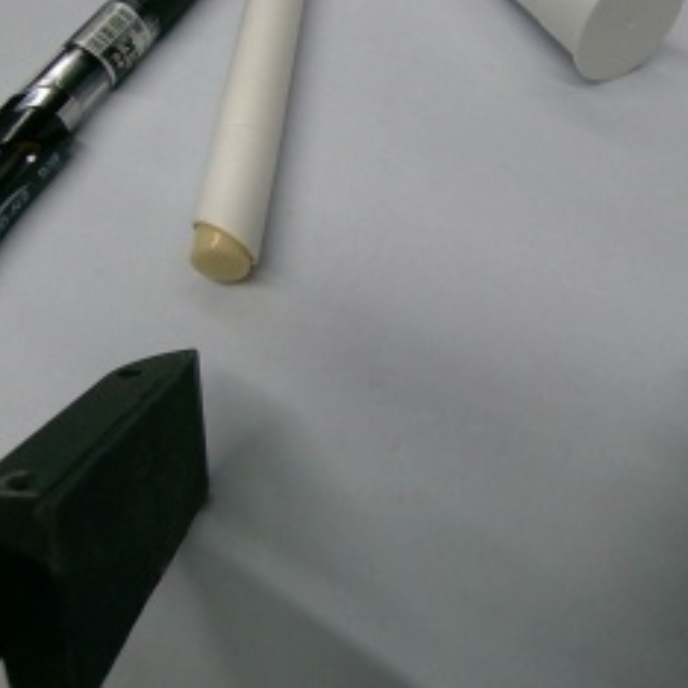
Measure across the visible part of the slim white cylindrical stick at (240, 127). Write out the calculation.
Physical span ≈ 1.2 cm
Edges: (217, 123), (281, 136)
Span in pixels = √((281 − 217)² + (136 − 123)²) = 65 px
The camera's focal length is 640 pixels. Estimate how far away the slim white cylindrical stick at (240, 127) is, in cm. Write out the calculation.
Distance from the camera = focal length × physical span ÷ span in pixels = 640 × 1.2 ÷ 65 = 11.8 cm
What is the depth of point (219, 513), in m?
0.10
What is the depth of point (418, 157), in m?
0.13
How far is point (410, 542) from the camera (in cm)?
9.6
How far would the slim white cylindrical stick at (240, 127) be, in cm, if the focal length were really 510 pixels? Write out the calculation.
Distance from the camera = focal length × physical span ÷ span in pixels = 510 × 1.2 ÷ 65 = 9.4 cm
